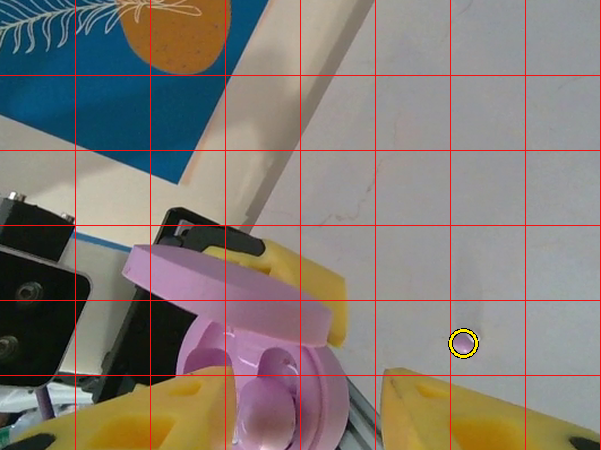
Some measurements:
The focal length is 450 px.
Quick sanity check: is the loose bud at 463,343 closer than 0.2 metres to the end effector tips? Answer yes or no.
No.
